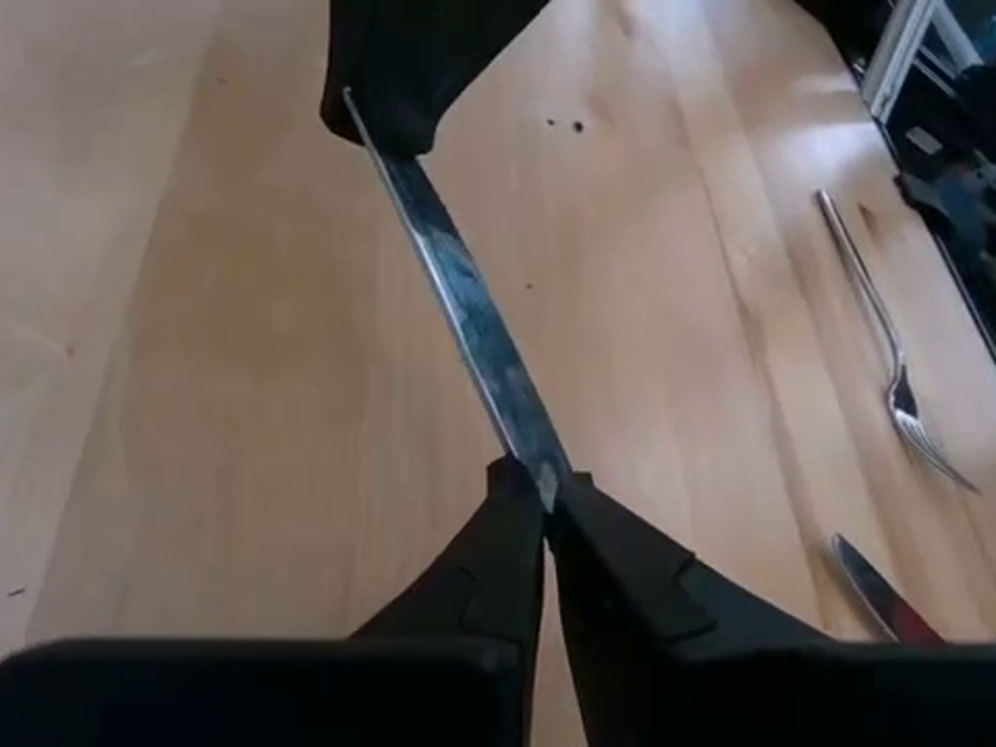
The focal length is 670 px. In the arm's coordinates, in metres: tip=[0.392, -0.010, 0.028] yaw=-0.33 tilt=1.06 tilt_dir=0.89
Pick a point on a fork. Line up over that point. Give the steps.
Fork: pixel (901, 405)
Going straight down, the gripper lands at: (454, 562)
Error right in the picture ≈ 0.208 m
Error up in the picture ≈ 0.104 m
Picture right, in the arm's axes = (cos(yaw), sin(yaw)) = (cos(-0.33), sin(-0.33)) = (0.946, -0.324)
Picture up, in the arm's axes = (-sin(yaw), cos(yaw)) = (0.324, 0.946)
Move = error right × picture right + error up × picture up = 0.208 × (0.946, -0.324) + 0.104 × (0.324, 0.946) = (0.230, 0.031) m
New position = tip + move = (0.392, -0.010) + (0.230, 0.031) = (0.622, 0.021) m
Distance to move = √(0.230² + 0.031²) = 0.232 m
Lined up before the move (within 0.02 m)? 0.232 ≥ 0.02, so no
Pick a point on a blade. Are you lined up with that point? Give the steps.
Blade: pixel (897, 615)
Going straight down, the gripper lands at: (454, 562)
Error right in the picture ≈ 0.152 m
Error up in the picture ≈ 0.010 m, after correcting for the viewing angle (in raw pixels, the point is below the landing spot)
Picture right, in the arm's axes = (cos(yaw), sin(yaw)) = (cos(-0.33), sin(-0.33)) = (0.946, -0.324)
Picture up, in the arm's axes = (-sin(yaw), cos(yaw)) = (0.324, 0.946)
Move = error right × picture right + error up × picture up = 0.152 × (0.946, -0.324) + 0.010 × (0.324, 0.946) = (0.147, -0.040) m
New position = tip + move = (0.392, -0.010) + (0.147, -0.040) = (0.539, -0.050) m
Distance to move = √(0.147² + (-0.040)²) = 0.152 m
Lined up (within 0.02 m)? 0.152 ≥ 0.02, so no
